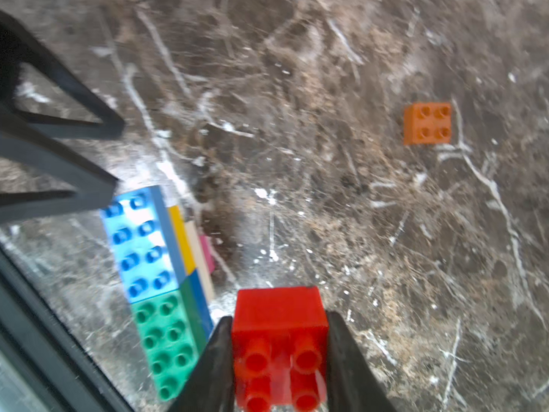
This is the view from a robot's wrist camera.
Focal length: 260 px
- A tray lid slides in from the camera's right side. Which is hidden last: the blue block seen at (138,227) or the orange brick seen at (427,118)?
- the blue block
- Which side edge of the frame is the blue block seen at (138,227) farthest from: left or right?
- right
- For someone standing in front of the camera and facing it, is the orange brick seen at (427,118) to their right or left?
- left
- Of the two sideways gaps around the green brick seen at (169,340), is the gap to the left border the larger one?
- no
